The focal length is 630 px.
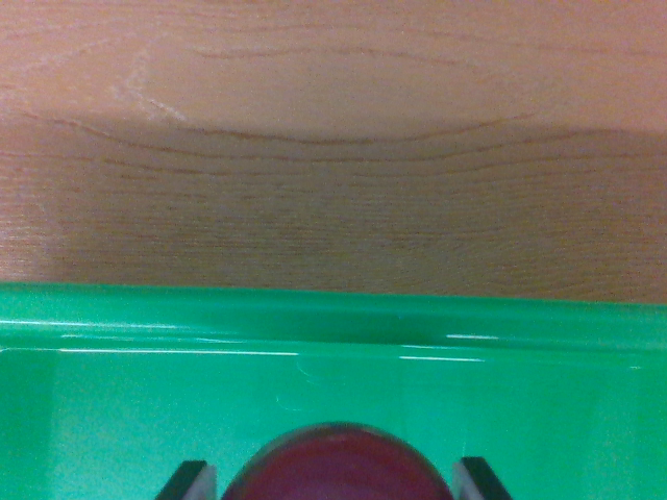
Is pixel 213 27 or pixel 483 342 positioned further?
pixel 213 27

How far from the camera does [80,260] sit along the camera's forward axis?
29.4cm

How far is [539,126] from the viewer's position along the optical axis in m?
0.298

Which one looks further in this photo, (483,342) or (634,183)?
(634,183)

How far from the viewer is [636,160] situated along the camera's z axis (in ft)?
0.981

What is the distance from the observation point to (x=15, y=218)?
29.3 cm

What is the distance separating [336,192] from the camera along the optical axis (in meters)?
0.296

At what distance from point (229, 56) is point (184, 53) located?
0.81 inches

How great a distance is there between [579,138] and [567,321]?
15.6 centimetres

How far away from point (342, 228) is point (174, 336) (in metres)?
0.137

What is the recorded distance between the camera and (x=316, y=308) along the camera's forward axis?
0.169 metres

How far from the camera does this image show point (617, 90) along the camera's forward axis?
0.981ft

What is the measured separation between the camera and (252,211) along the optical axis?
295 mm

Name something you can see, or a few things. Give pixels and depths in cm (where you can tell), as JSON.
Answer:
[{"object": "green plastic container", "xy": [334, 323], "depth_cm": 16.8}, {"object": "light wooden tabletop", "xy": [334, 156], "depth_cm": 29.6}, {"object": "dark red round fruit", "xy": [339, 464]}]

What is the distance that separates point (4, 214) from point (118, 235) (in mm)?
52

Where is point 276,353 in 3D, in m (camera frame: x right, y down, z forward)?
(-0.028, 0.044, 0.292)

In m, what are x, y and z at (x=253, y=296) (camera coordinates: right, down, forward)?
(-0.023, 0.011, 0.170)
